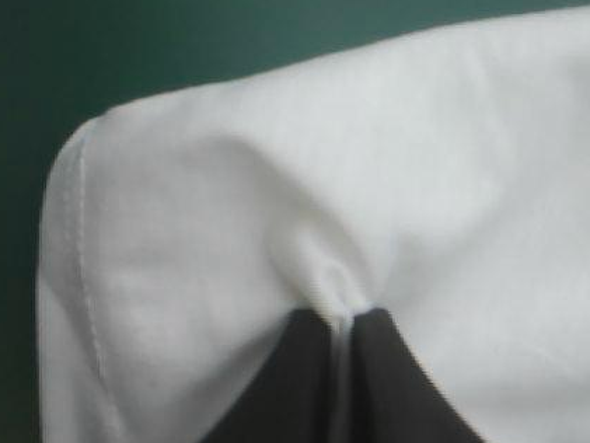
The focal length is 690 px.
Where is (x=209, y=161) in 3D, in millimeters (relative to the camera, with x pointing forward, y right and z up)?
(135, -17, 12)

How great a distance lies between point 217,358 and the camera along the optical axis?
0.436 feet

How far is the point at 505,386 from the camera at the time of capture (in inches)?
5.41

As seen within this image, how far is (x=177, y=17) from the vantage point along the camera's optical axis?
0.152 meters

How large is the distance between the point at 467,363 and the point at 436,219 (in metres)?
0.029

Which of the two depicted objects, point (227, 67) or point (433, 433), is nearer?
point (433, 433)

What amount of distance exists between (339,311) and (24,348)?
6.4 cm

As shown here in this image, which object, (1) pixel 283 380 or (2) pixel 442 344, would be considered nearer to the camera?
(1) pixel 283 380

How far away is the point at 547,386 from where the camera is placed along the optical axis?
0.138 m

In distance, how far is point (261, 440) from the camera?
79 mm

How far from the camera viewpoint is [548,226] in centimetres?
14.2

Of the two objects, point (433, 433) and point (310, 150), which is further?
point (310, 150)

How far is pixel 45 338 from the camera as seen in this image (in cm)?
13.8

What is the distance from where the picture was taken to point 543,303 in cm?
14.0

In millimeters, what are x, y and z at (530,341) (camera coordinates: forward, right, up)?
(138, 47, -24)

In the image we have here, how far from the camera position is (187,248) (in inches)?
5.31

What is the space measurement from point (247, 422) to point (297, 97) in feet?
0.245

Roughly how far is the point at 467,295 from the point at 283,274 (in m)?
0.037

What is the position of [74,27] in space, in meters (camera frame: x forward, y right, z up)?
(0.151, -0.047, 0.042)

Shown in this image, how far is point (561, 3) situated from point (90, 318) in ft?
0.403
